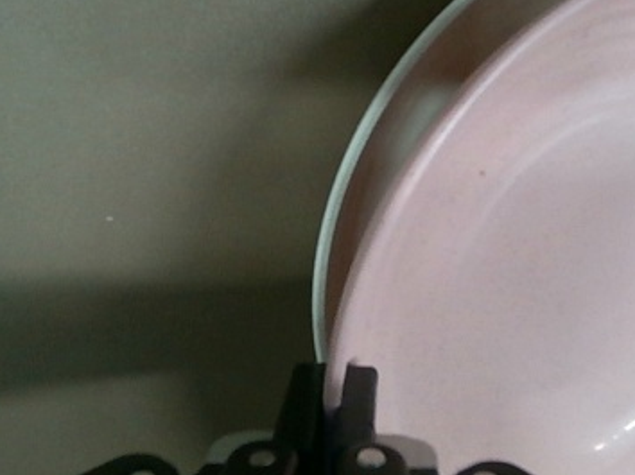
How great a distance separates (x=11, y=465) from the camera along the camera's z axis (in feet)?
0.651

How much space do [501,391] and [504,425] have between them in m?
0.010

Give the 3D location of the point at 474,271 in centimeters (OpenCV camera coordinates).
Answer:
(3.9, 0.8, 17.0)

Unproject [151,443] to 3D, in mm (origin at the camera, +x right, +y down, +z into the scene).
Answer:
(-46, 57, 206)

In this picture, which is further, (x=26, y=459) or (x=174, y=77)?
(x=26, y=459)

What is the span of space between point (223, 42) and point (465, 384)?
105 millimetres

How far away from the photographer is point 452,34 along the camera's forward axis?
174 millimetres

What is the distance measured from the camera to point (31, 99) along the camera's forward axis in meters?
0.162

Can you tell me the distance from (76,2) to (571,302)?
0.469 feet

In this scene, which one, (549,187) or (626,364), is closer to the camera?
(549,187)

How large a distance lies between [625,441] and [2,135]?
187mm

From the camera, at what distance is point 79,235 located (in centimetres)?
17.8

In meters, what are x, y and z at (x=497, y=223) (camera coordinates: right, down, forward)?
(0.044, -0.004, 0.167)

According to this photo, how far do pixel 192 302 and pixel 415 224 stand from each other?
2.70 inches

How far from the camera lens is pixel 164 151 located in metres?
0.174

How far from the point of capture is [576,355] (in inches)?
7.46

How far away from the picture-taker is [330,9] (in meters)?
0.169

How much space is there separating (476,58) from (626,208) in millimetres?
57

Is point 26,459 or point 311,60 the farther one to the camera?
point 26,459

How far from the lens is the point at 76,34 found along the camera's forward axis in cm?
15.9

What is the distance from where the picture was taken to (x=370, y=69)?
177 millimetres
